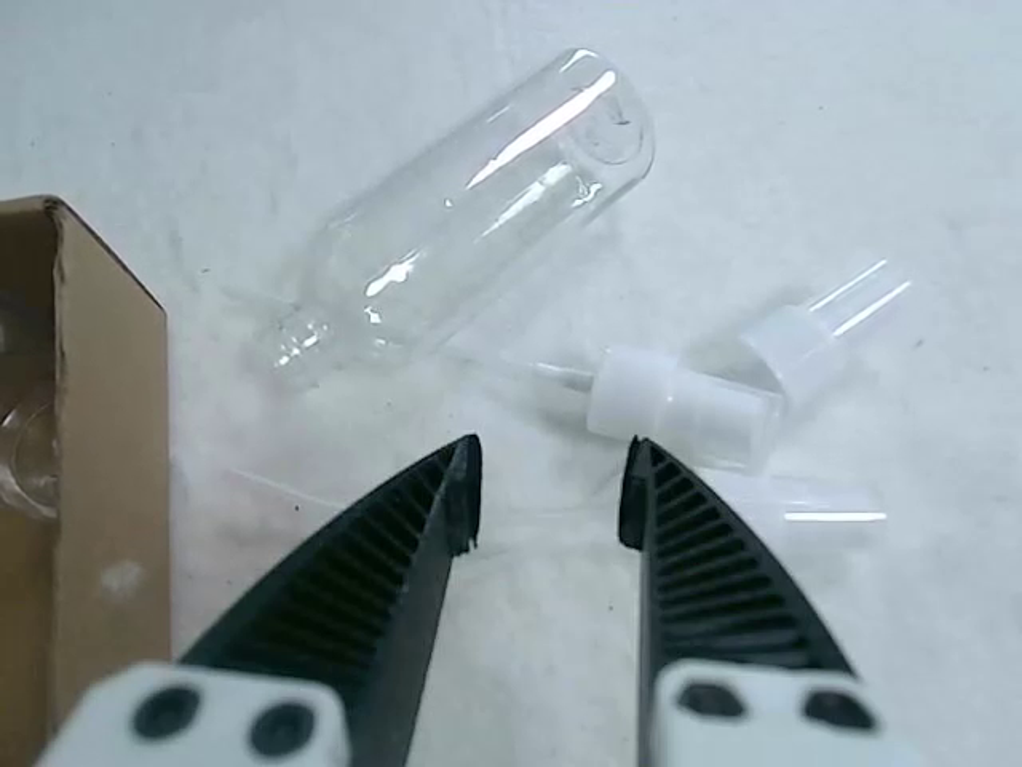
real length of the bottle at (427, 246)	141 millimeters
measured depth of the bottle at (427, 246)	214 millimeters
